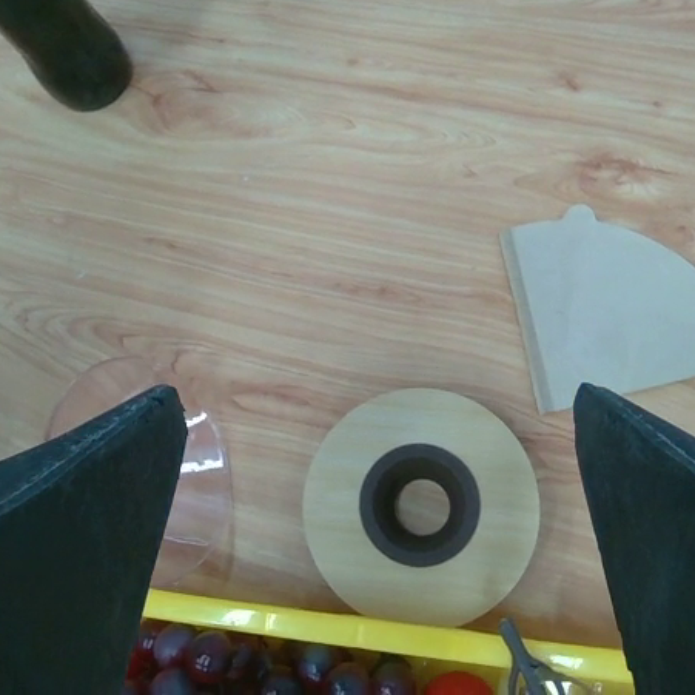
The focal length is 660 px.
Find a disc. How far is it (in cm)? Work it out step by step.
Position in the image: (429, 578)
Opposite edges: (306, 489), (538, 522)
Span in the image = sqrt((538 - 306)^2 + (522 - 489)^2) = 234 px
Physical span ≈ 11.8 cm
Depth = focal length * physical span / span in the image = 660 * 11.8 / 234 = 33.3 cm
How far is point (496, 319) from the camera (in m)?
0.39
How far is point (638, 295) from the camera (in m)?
0.37
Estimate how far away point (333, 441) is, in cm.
35.1
